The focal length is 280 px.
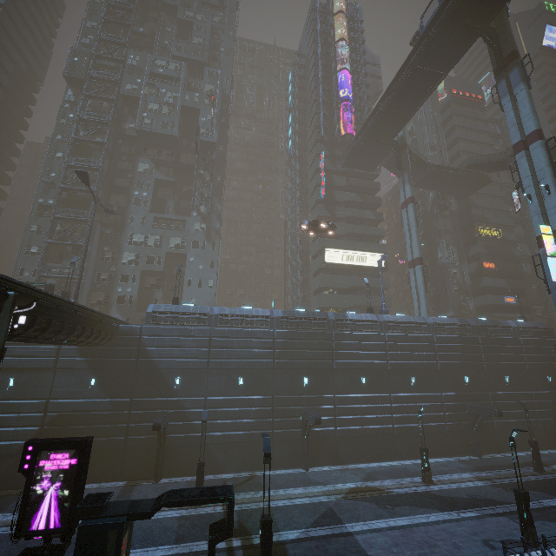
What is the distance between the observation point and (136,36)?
164 feet

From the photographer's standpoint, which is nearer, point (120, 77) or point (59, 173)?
point (59, 173)

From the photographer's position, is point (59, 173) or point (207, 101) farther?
point (207, 101)

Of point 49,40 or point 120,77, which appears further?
point 49,40

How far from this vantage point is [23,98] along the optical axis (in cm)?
5134

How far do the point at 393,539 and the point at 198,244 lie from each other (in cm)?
3820

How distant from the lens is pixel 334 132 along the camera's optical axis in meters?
48.9

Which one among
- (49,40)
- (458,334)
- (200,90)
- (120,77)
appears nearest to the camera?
(458,334)

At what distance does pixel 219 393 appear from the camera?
24.7 meters

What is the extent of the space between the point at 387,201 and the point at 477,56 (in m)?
56.5

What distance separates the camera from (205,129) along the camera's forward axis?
44.5 meters

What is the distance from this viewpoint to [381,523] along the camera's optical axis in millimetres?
16500

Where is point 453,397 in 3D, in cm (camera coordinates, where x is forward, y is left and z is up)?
(2927, -1843, -1258)

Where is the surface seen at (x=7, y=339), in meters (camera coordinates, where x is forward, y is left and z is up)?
(12.71, 12.37, -2.80)

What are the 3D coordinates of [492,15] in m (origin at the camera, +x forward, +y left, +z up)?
(26.67, -20.55, 25.21)

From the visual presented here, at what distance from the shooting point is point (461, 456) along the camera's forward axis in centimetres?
2791

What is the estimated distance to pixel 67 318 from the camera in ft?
52.0

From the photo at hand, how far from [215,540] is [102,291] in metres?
35.1

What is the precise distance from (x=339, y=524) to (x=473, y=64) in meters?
112

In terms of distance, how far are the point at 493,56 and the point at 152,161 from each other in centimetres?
4484

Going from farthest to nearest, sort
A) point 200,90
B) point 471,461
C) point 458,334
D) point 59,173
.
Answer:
point 200,90, point 59,173, point 458,334, point 471,461

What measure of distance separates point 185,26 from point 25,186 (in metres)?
53.6

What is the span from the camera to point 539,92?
65938 millimetres
